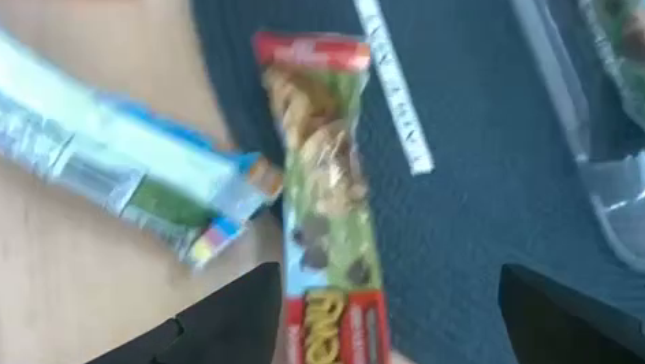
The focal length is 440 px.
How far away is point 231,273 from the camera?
0.134 meters

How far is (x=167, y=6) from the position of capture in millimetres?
156

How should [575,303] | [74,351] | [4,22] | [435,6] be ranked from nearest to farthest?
[575,303]
[74,351]
[4,22]
[435,6]

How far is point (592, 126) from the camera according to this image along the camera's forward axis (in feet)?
0.671

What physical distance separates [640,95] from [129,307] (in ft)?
0.772

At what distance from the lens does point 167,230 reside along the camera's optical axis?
0.123m

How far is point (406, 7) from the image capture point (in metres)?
0.190

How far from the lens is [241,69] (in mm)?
156

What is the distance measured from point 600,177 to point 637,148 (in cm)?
3.5

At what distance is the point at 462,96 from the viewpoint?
18.4 cm

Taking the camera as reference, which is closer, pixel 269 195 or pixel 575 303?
pixel 575 303

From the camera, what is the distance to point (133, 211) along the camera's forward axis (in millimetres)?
118

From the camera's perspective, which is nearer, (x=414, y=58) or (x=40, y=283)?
(x=40, y=283)

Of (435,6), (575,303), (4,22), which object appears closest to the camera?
(575,303)

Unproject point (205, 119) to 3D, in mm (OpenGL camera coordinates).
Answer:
(-38, 20, -147)

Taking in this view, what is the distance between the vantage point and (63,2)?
0.476 feet

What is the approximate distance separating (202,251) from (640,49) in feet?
0.726

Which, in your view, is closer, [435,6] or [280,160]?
[280,160]

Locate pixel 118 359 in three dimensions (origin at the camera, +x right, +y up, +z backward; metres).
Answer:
(-0.028, -0.025, -0.061)

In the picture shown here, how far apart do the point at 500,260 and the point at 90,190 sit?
139mm

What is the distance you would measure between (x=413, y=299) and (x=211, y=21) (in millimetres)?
119

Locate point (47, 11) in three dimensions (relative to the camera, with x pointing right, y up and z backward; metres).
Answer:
(-0.084, 0.052, -0.143)

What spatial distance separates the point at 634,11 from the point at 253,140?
0.198m
